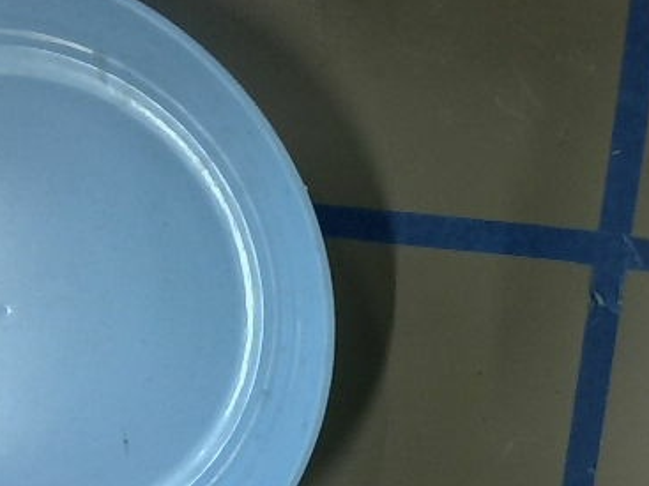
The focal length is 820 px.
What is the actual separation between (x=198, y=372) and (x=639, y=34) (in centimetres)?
16.2

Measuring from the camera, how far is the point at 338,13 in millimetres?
235

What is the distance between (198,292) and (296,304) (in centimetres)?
3.2

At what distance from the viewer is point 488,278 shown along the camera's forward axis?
0.794 ft

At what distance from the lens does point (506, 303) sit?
243 millimetres

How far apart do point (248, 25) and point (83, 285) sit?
0.091 meters

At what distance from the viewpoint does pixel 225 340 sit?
24.5 cm

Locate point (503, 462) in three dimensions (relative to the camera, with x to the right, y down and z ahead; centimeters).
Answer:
(5.5, 6.8, 24.9)

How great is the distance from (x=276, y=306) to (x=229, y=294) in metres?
0.016

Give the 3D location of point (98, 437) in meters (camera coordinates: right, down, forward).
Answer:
(-0.069, 0.060, 0.253)

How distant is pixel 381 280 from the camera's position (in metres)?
0.244

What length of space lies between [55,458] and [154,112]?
0.111m

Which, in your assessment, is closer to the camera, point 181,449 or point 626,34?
point 626,34

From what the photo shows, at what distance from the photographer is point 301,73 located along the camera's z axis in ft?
0.780

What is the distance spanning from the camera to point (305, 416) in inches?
9.11

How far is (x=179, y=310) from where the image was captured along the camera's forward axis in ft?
0.806

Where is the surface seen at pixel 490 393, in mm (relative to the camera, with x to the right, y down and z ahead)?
(51, 46, 247)

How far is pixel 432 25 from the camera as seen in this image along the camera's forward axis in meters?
0.233

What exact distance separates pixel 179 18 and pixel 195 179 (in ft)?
0.152
